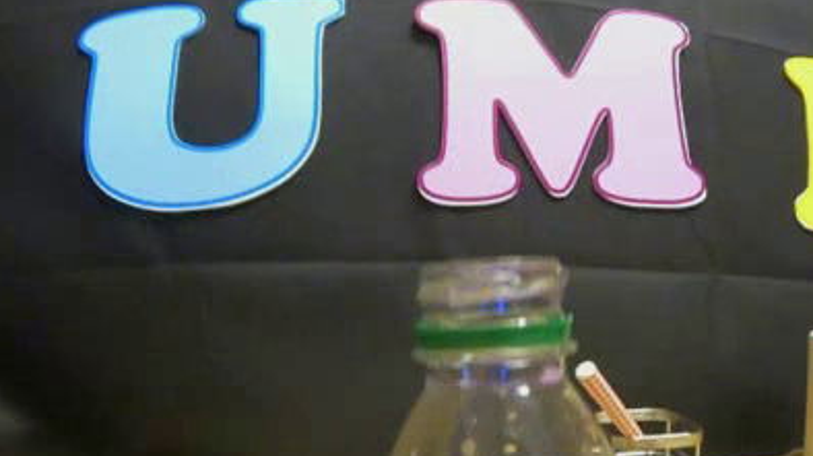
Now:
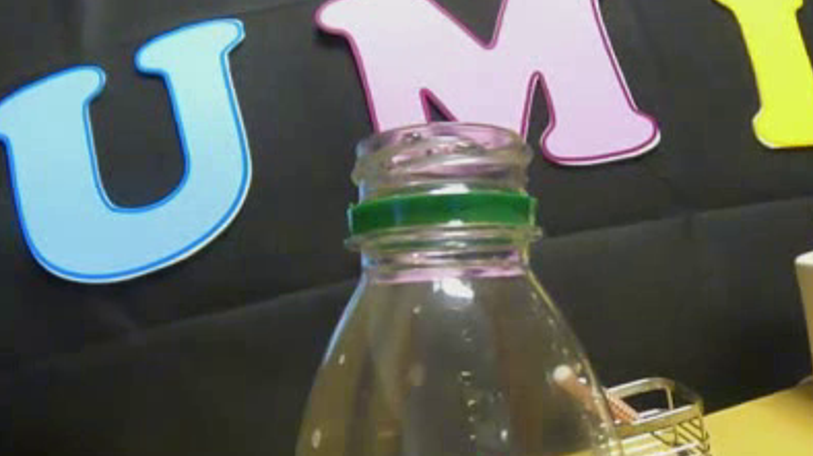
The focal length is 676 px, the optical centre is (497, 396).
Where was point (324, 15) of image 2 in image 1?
[423, 11]
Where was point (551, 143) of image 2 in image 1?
[604, 179]
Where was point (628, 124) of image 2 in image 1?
[679, 177]
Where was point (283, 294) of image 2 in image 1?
[319, 260]
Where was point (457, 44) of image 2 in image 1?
[539, 66]
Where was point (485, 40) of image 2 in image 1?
[566, 68]
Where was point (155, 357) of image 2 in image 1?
[174, 297]
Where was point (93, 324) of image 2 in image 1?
[125, 248]
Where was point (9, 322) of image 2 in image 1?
[42, 228]
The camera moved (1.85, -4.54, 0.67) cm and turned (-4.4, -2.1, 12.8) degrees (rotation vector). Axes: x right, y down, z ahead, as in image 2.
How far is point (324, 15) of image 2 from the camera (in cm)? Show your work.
In image 1: (423, 11)
Lens distortion: too large to triangulate
Depth ≈ 59.6 cm
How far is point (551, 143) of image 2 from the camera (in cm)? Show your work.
In image 1: (604, 179)
Lens distortion: too large to triangulate
Depth ≈ 67.3 cm
